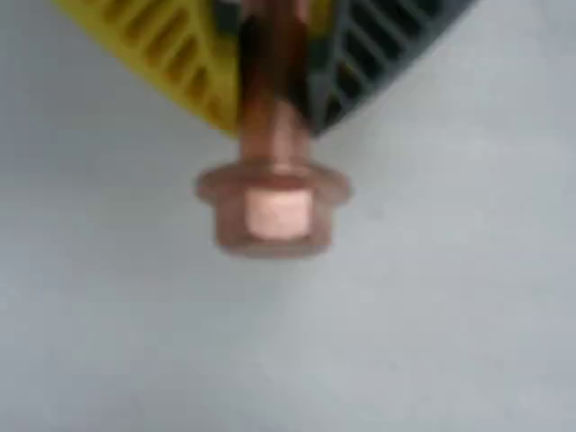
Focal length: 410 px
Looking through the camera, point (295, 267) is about 6.5 in away.
